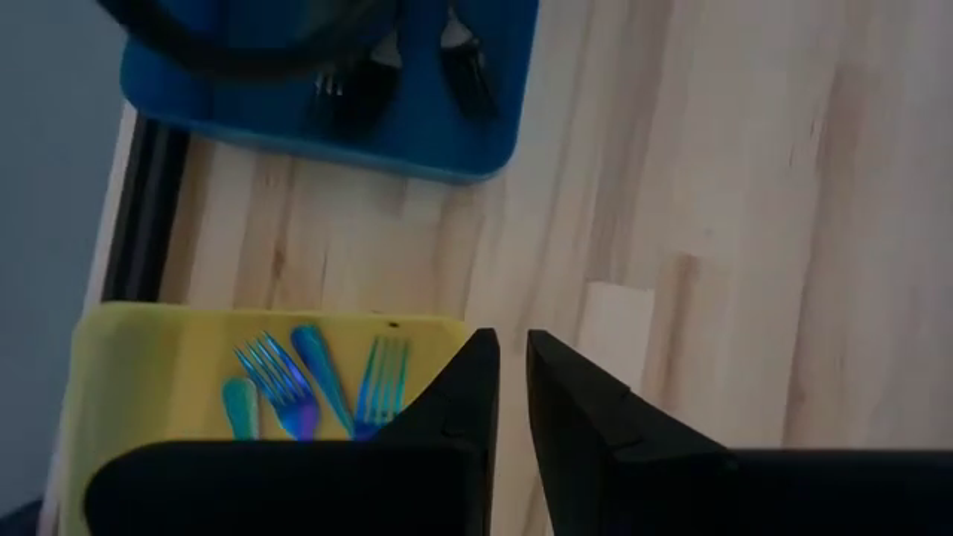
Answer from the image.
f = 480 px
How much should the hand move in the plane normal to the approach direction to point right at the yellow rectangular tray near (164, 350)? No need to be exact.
Aligning the claw with the yellow rectangular tray near (164, 350) in the gripper's own frame takes 0.19 metres left and 0.08 metres down.
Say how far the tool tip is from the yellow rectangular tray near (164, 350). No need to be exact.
The yellow rectangular tray near (164, 350) is 0.25 metres away.
